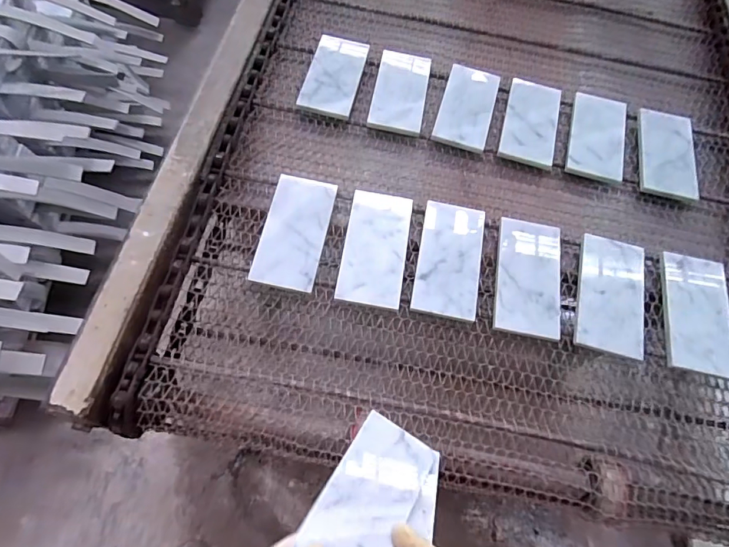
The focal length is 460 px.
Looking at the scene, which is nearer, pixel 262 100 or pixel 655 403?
pixel 655 403

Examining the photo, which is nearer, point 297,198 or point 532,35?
point 297,198

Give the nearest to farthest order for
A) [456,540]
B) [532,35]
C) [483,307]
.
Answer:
1. [483,307]
2. [532,35]
3. [456,540]

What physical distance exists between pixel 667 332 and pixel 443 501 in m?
0.74

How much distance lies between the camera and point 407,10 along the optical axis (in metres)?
0.82

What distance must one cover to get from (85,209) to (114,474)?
683mm

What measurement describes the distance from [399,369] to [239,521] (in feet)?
2.77

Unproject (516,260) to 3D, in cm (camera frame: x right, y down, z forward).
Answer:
(19.6, -1.6, 59.2)

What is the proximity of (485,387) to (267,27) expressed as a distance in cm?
65.0

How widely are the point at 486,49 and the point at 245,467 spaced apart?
1.08 meters

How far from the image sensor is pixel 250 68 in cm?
70.9

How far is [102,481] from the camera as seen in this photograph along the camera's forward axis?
3.686ft

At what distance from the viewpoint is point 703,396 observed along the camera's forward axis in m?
0.54

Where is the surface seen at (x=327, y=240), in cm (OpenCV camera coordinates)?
(-4.8, -4.2, 59.4)

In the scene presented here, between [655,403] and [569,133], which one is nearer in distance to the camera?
[655,403]

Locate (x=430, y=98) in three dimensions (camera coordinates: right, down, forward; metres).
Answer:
(0.103, -0.272, 0.718)

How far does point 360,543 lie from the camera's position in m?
0.39

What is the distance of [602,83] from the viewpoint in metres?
0.79

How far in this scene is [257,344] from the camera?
52.6 cm

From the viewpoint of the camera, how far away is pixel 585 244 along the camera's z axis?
61.1cm

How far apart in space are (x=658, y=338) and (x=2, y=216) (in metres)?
1.28

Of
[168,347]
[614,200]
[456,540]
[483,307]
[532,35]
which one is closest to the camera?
[168,347]

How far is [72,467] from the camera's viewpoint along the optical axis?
1136 millimetres
